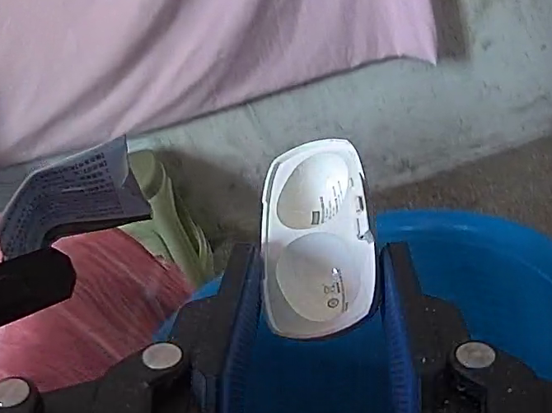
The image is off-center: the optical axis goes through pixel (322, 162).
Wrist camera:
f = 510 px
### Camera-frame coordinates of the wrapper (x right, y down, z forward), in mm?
(-87, 21, 167)

